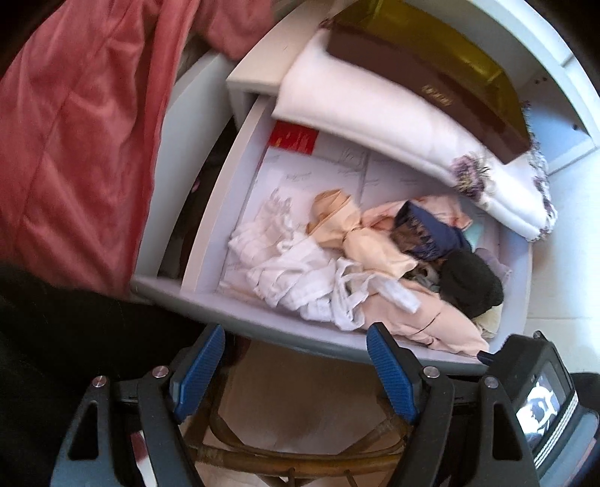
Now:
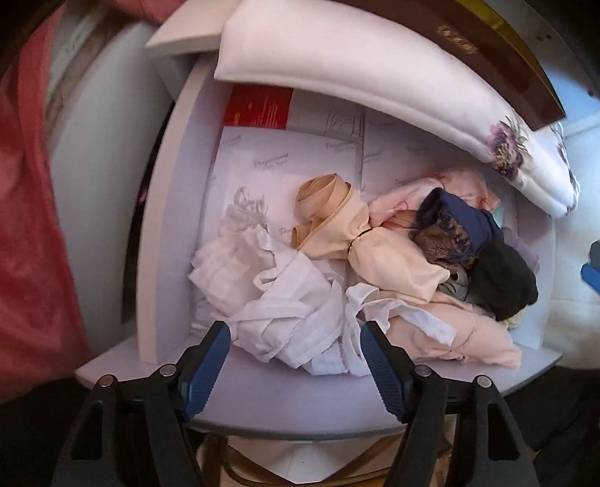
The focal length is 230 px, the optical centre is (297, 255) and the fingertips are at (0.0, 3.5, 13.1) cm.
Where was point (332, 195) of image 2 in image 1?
[335, 199]
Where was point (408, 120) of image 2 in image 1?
[389, 155]
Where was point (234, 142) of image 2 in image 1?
[274, 159]
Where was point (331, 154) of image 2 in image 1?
[341, 177]
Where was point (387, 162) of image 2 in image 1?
[383, 187]
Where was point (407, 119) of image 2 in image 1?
[388, 153]
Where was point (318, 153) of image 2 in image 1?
[332, 175]
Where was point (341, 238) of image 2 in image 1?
[338, 229]
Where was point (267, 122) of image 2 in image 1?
[299, 149]
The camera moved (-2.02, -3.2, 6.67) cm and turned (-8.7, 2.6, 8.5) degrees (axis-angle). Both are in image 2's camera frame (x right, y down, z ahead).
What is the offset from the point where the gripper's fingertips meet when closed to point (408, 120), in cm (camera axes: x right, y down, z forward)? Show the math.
In image 1: (389, 155)
Lens distortion: too large to triangulate
Estimated depth ≈ 14.0 cm
Right of the camera ≈ 8.6 cm
Down from the camera ≈ -10.5 cm
From the fingertips = (right, down, depth) - fingertips = (8.6, -10.5, 14.0) - (0.0, 3.5, 13.1) = (8.6, -14.0, 0.9) cm
Would the fingertips close on that exact spot? no
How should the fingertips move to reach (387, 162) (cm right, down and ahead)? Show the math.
In image 1: (383, 187)
Lens distortion: too large to triangulate
Estimated depth ≈ 25.6 cm
Right of the camera ≈ 11.4 cm
Down from the camera ≈ -11.7 cm
From the fingertips = (right, down, depth) - fingertips = (11.4, -11.7, 25.6) - (0.0, 3.5, 13.1) = (11.4, -15.2, 12.5) cm
Would the fingertips close on that exact spot? no
